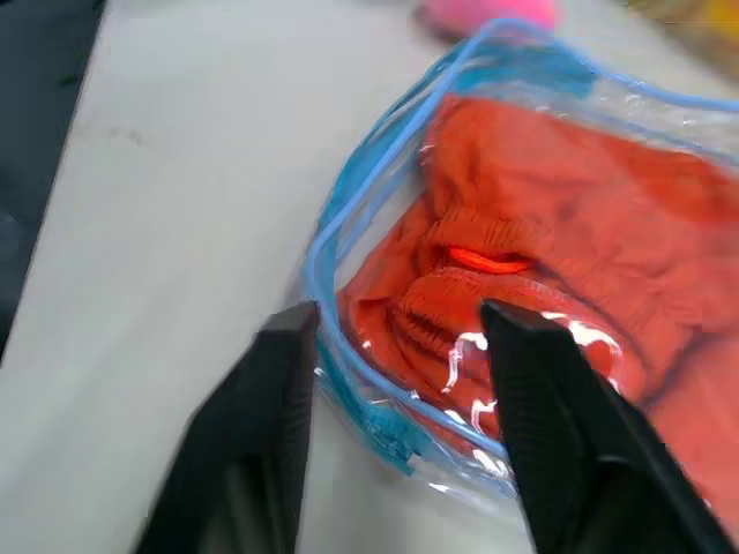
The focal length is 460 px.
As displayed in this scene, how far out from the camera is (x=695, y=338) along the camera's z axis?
0.17 meters

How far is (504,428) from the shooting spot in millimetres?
86

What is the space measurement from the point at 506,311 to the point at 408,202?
0.441ft

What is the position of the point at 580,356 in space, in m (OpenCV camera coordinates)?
(0.033, 0.013, 0.071)

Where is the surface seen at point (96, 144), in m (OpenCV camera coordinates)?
(-0.144, -0.070, 0.243)

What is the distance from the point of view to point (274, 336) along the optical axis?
0.08 meters

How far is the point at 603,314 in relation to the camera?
16.5 centimetres

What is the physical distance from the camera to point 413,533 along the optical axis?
142 millimetres

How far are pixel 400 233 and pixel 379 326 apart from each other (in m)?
0.05

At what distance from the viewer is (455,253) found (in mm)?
176

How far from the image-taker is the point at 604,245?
0.607 ft

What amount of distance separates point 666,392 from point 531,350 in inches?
4.79

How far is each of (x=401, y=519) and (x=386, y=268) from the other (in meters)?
0.09

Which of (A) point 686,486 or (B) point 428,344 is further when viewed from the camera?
(B) point 428,344

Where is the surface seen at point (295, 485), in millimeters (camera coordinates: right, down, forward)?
(-11, 33, 72)

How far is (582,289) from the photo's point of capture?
0.17m

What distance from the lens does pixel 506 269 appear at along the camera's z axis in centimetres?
17.3

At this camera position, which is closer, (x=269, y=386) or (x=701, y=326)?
(x=269, y=386)
